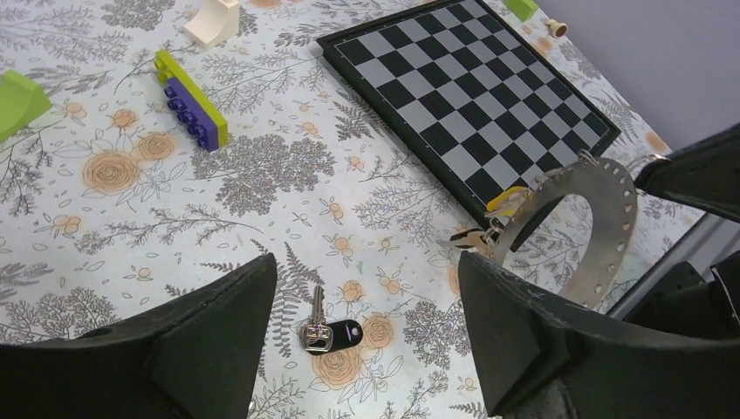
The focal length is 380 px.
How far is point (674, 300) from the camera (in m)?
0.39
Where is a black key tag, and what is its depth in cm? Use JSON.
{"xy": [347, 329], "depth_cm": 30.2}
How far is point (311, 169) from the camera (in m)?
0.36
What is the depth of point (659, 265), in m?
0.47
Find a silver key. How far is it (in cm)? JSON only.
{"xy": [317, 336], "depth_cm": 29.0}
